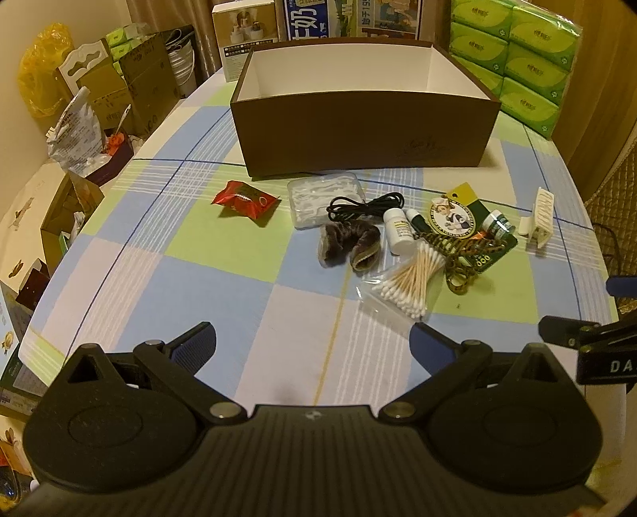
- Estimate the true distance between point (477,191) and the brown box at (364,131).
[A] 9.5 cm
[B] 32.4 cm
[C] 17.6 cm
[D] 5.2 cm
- C
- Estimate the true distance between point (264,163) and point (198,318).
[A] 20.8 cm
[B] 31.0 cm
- A
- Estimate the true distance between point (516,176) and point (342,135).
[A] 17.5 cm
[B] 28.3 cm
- B
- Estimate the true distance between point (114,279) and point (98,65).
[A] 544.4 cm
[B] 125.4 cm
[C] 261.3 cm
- B
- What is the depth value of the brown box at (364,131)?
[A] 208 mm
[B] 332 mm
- B
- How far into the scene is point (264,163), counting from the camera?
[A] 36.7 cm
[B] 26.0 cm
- A
